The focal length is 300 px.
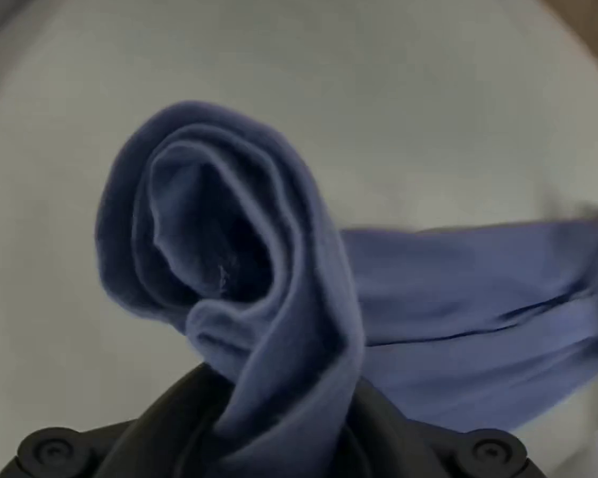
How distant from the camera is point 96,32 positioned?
0.278 m

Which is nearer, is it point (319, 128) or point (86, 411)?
point (86, 411)

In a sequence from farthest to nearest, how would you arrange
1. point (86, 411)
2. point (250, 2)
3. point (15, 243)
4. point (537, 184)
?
1. point (250, 2)
2. point (537, 184)
3. point (15, 243)
4. point (86, 411)

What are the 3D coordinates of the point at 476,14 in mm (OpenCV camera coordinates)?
(329, -378, 373)

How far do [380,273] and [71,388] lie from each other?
233 mm

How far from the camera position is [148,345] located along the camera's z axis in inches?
6.97

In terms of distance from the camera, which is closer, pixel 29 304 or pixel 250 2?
pixel 29 304

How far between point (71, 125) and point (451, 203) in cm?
36.4

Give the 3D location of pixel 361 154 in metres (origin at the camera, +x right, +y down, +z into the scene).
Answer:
(0.053, -0.069, 0.242)

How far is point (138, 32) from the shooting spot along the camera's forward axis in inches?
10.96

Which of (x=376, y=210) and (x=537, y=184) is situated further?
(x=537, y=184)

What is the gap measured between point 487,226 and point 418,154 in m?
0.088

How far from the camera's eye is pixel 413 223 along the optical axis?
0.228 meters

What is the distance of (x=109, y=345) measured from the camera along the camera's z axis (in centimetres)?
17.2

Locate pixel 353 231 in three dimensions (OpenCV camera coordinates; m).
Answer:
(0.039, -0.005, 0.218)

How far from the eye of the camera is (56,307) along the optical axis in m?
0.173

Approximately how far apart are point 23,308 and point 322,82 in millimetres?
334

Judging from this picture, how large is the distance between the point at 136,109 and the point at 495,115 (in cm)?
38.4

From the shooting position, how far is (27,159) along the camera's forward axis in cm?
20.7

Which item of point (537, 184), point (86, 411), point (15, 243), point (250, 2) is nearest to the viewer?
point (86, 411)

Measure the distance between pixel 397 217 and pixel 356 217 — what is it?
0.111 feet

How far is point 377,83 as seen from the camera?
273 mm

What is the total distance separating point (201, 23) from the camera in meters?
0.288
